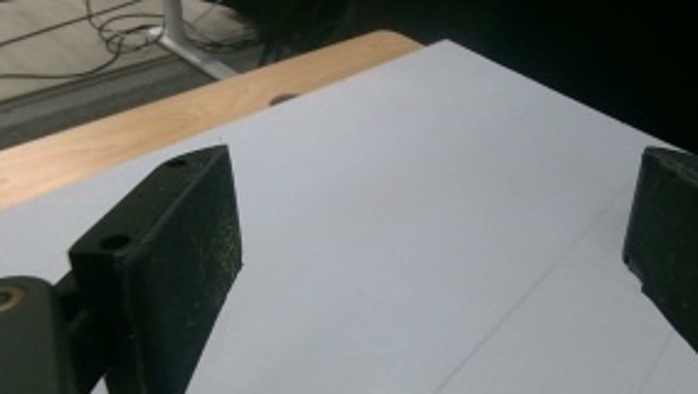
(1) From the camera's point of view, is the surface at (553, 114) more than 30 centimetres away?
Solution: yep
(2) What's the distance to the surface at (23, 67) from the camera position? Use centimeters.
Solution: approximately 191.2 centimetres
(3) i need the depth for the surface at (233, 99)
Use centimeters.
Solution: approximately 57.9 centimetres
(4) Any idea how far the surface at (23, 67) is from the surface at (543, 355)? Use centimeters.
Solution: approximately 206.2 centimetres
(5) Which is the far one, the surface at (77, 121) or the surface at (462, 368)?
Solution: the surface at (77, 121)
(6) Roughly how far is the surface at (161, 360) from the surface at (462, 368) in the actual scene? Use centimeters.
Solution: approximately 26.3 centimetres
